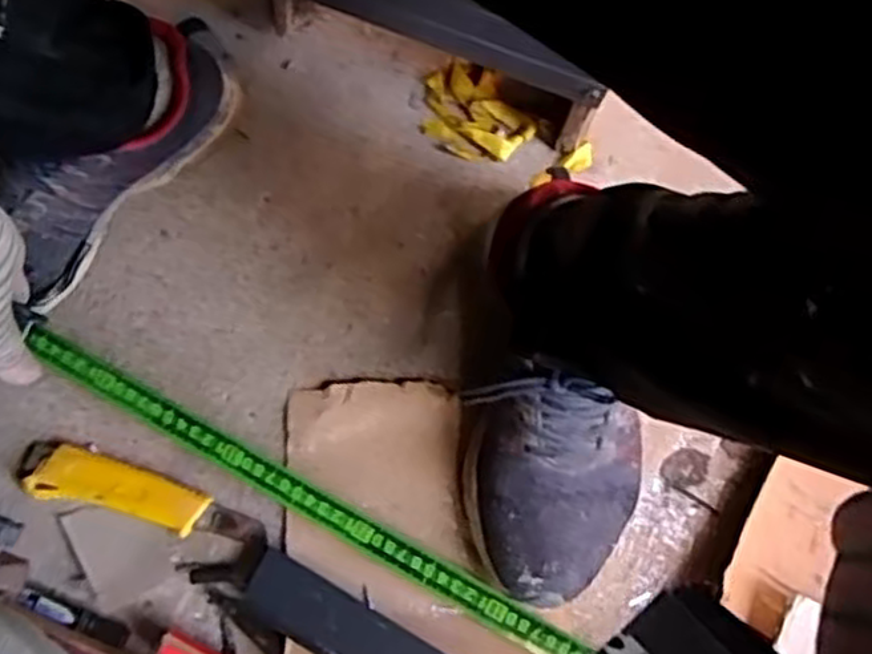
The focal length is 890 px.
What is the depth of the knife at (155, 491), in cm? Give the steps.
Edges: (19, 463), (263, 529)
True size across the view ≈ 17.6 cm
Size in pixels = √((263 − 19)² + (529 − 463)²) = 253 px
Distance = focal length × true size / size in pixels = 890 × 17.6 / 253 = 61.9 cm
